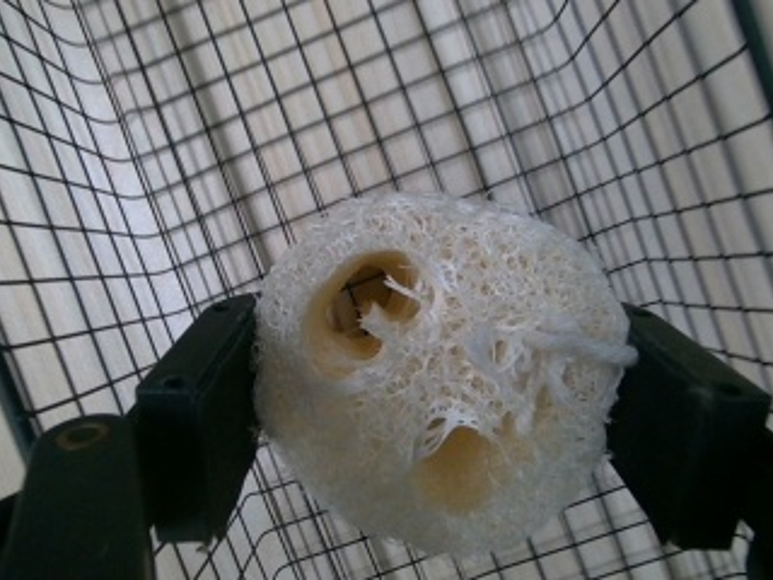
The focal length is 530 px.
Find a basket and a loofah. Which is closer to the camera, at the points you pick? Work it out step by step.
Basket: at (136, 136), depth ≈ 17.4 cm
Loofah: at (445, 354), depth ≈ 7.0 cm
Depths: 7.0 < 17.4
Answer: loofah
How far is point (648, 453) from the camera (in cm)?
7.5
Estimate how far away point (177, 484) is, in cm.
6.8
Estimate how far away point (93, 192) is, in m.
0.175
